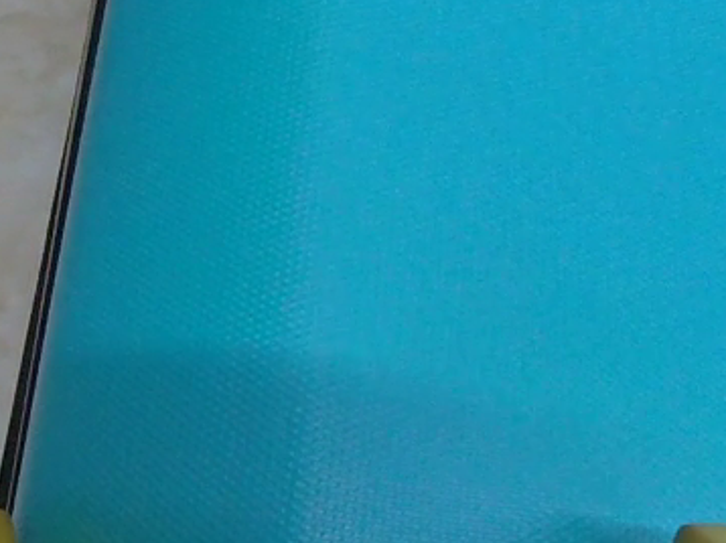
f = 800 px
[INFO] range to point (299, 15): 11.1 cm
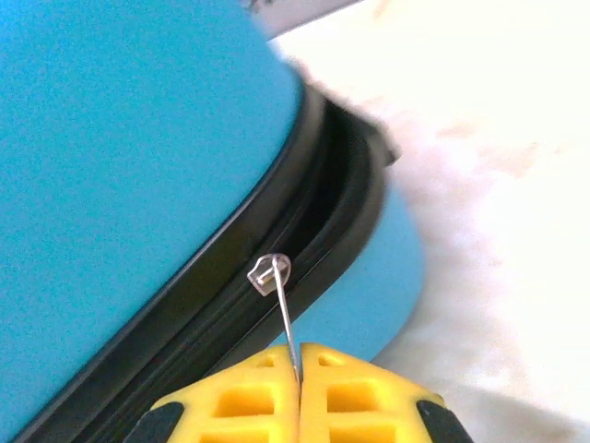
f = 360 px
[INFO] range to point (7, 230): 7.7 cm
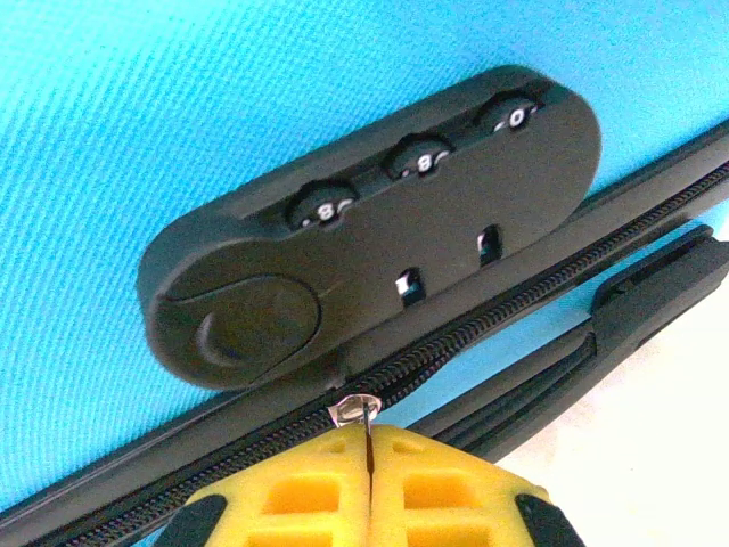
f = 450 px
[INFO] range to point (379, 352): 10.1 cm
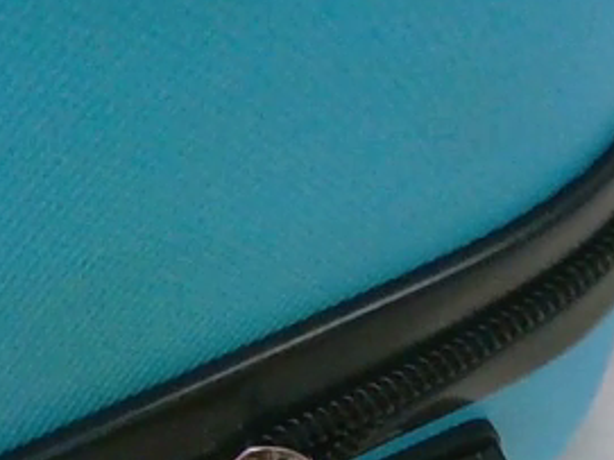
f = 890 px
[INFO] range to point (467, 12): 8.1 cm
